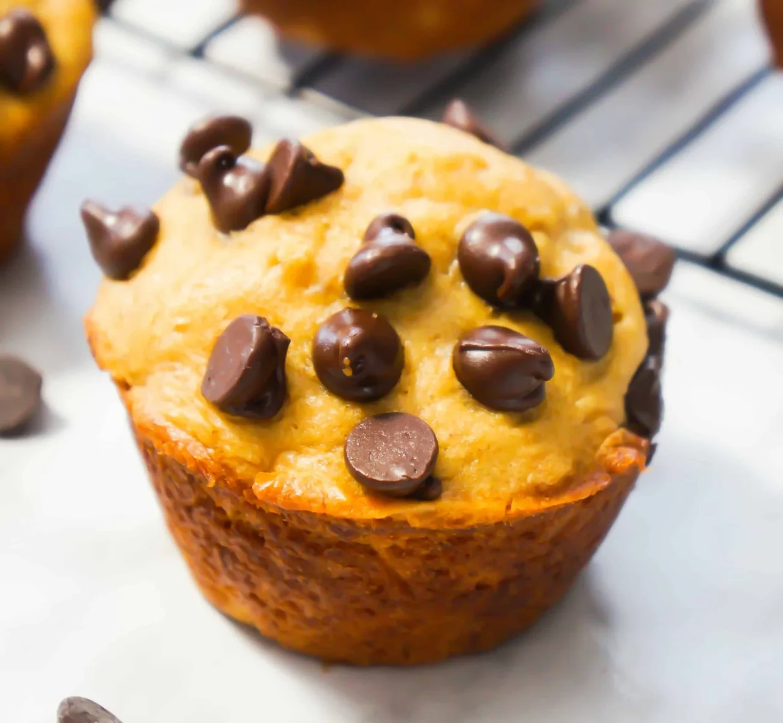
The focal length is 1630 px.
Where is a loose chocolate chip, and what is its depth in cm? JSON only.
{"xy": [247, 368], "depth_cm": 17.0}
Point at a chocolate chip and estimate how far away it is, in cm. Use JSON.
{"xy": [503, 368], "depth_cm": 17.2}
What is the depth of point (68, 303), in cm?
24.5
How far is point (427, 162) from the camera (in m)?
0.192
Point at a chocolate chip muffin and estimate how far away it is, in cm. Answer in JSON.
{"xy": [376, 384], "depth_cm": 17.4}
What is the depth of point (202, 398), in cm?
17.8
